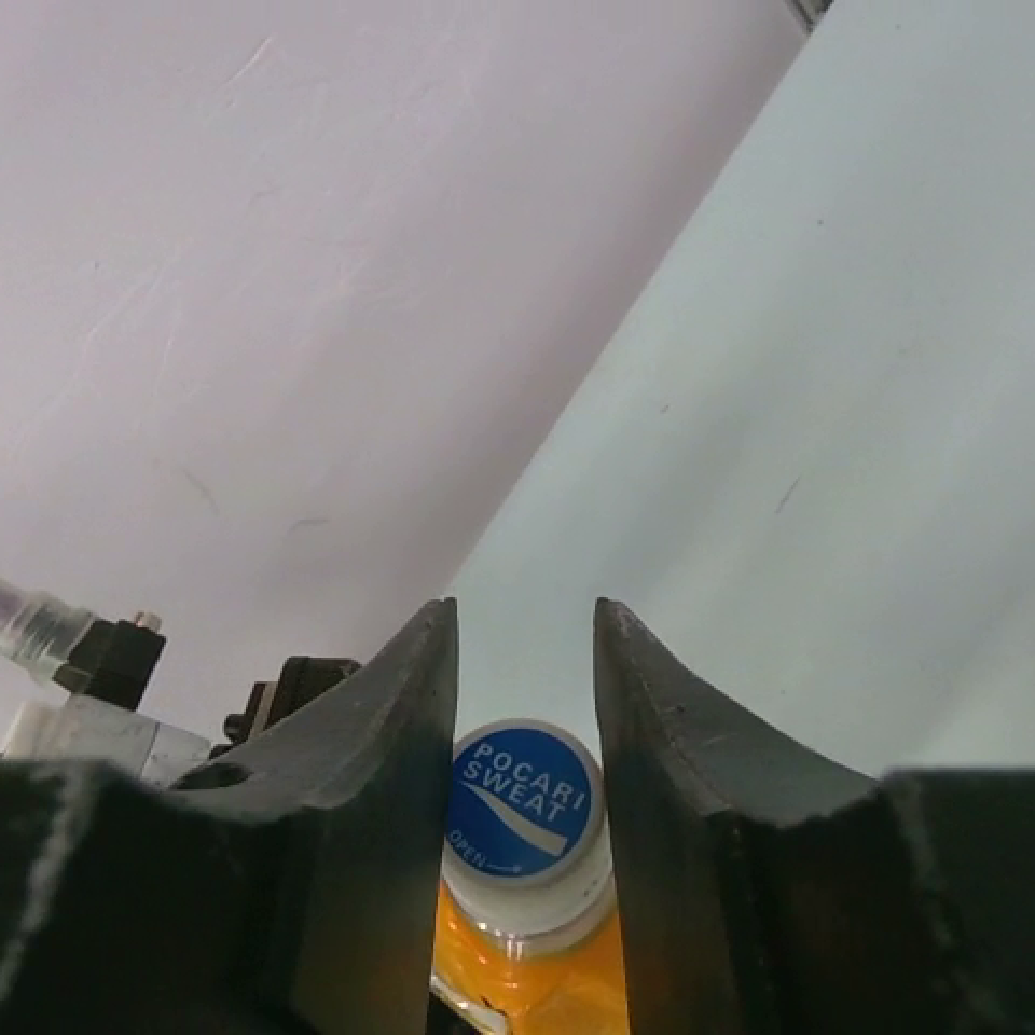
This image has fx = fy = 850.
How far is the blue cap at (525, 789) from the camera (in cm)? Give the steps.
Physical span ≈ 2.2 cm
Endpoints: (525, 721), (525, 882)
Apparent span = 882 − 721 = 161 px
Depth = focal length × physical span / apparent span = 850 × 2.2 / 161 = 11.6 cm
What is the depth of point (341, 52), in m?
0.572
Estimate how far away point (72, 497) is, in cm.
61.6
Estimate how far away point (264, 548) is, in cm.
70.9
